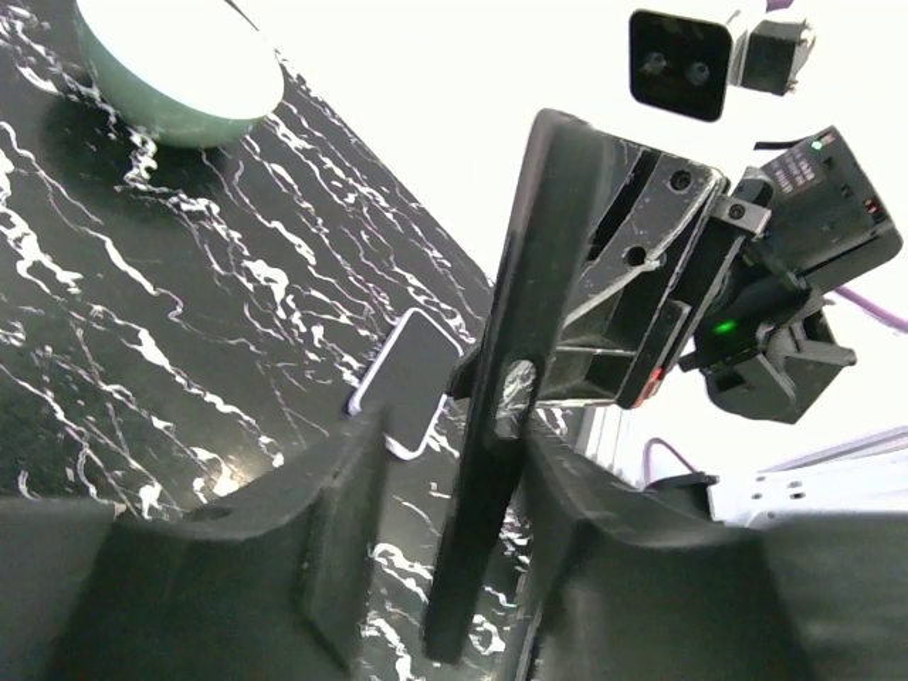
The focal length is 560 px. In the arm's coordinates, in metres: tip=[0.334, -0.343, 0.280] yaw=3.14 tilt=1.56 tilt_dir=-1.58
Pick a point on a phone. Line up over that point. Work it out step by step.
Phone: pixel (407, 376)
Spot straight below the gripper: (151, 608)
Error right in the image ≈ 0.148 m
Error up in the image ≈ 0.222 m
Image right, in the arm's axes = (cos(yaw), sin(yaw)) = (cos(3.14), sin(3.14)) = (-1.000, 0.002)
Image up, in the arm's axes = (-sin(yaw), cos(yaw)) = (-0.002, -1.000)
Move = error right × image right + error up × image up = 0.148 × (-1.000, 0.002) + 0.222 × (-0.002, -1.000) = (-0.148, -0.222) m
Target = tip + move = (0.334, -0.343) + (-0.148, -0.222) = (0.186, -0.565) m
Length of the move = √((-0.148)² + (-0.222)²) = 0.267 m
Lined up before moving (within 0.02 m)? 0.267 ≥ 0.02, so no
